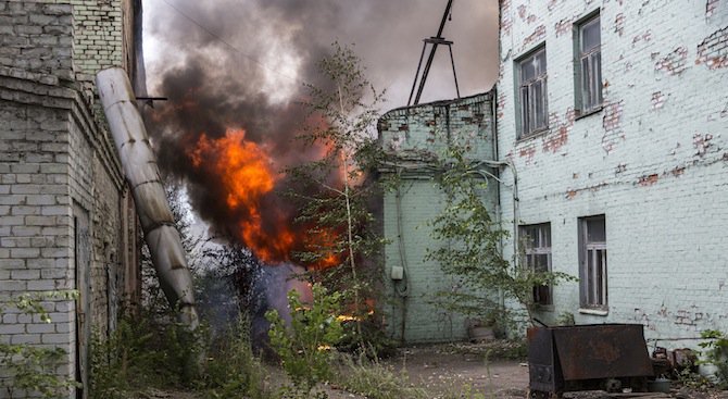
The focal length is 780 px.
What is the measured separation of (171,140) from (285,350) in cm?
1309

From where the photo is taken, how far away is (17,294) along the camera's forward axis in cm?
609

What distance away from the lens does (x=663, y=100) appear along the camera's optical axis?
35.7 feet

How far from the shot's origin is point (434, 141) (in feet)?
53.1

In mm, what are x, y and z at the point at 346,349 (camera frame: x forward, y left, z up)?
(14461, 332, -2778)

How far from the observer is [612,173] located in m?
12.1

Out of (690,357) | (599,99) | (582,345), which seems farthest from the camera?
(599,99)

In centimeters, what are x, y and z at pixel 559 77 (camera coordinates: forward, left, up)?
(1364, -341, 213)

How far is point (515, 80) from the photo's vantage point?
15.4 m

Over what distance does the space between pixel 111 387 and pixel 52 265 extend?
2101mm

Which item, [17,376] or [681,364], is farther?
[681,364]

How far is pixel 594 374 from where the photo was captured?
8.40m

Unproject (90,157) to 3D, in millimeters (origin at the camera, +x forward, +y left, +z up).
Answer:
(8000, 2801, 434)

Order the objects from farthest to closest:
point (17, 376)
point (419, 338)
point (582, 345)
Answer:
point (419, 338) > point (582, 345) > point (17, 376)

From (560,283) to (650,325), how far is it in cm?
254

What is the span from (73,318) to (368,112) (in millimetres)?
9143

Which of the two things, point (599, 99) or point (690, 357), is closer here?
point (690, 357)

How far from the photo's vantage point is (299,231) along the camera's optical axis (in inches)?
690

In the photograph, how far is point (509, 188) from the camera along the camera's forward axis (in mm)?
15703

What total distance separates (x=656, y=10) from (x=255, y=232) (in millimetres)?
10287

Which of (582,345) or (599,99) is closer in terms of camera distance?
(582,345)

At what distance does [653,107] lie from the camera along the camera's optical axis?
1107cm

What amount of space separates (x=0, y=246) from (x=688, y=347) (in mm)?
8479
